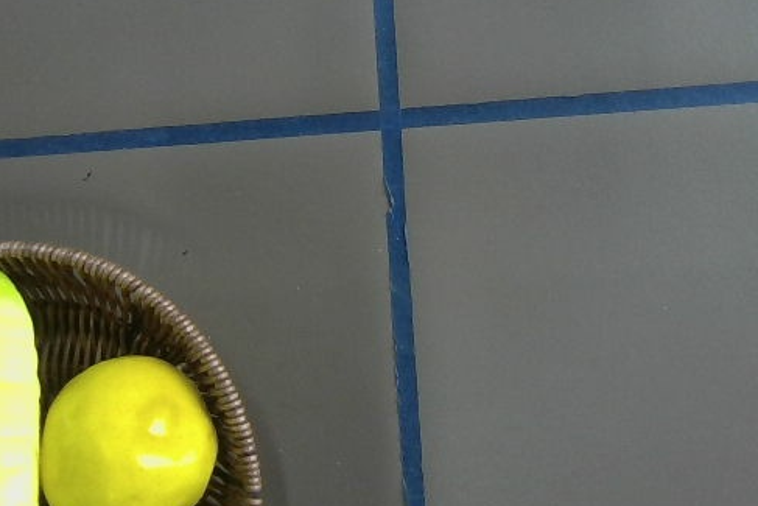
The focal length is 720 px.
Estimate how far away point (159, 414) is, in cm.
30.0
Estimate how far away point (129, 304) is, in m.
0.336
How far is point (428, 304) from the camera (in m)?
0.350
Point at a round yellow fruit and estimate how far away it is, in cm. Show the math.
Position in the image: (128, 439)
Edges: (42, 440), (217, 440)
Span in the image = 217 - 42 = 175 px
Physical span ≈ 7.0 cm
Depth = focal length · physical span / span in the image = 720 · 7.0 / 175 = 28.8 cm
